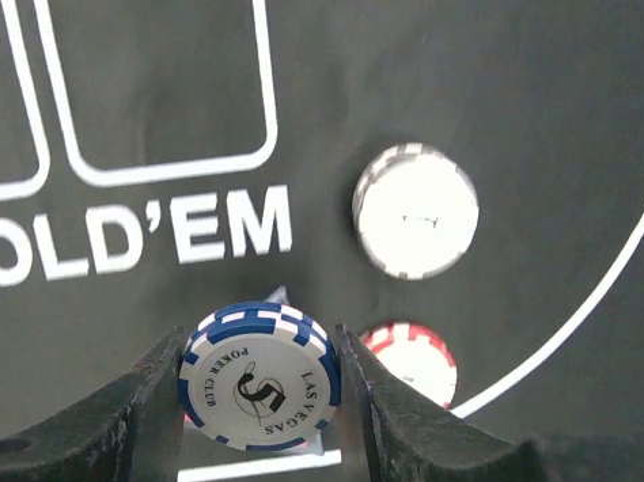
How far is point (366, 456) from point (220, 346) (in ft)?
0.149

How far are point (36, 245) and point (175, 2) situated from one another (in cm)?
9.6

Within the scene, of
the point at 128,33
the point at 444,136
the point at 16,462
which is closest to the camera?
the point at 16,462

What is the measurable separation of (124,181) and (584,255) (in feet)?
0.578

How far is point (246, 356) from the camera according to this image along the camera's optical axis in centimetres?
12.1

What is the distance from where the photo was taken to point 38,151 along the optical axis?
0.177 meters

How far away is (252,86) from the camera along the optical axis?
182 mm

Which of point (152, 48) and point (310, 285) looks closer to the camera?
point (152, 48)

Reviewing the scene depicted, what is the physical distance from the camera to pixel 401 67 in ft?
0.616

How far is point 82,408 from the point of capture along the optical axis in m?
0.089

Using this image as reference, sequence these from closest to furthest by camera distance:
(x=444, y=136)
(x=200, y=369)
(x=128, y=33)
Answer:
(x=200, y=369), (x=128, y=33), (x=444, y=136)

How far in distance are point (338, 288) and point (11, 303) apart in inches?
4.80

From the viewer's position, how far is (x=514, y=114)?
19.7 centimetres

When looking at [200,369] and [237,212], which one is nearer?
[200,369]

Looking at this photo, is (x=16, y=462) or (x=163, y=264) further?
(x=163, y=264)

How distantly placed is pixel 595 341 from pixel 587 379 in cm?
1.7

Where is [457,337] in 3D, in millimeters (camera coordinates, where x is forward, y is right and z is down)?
(215, 54, 39)

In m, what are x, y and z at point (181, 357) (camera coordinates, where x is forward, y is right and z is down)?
(0.126, -0.034, 0.028)

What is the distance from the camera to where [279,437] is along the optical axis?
130mm

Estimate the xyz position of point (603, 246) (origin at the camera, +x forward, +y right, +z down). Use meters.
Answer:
(0.215, 0.110, 0.002)

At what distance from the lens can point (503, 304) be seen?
8.46 inches

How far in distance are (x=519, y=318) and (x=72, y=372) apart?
0.178 metres

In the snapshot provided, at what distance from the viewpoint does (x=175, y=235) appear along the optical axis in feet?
0.624
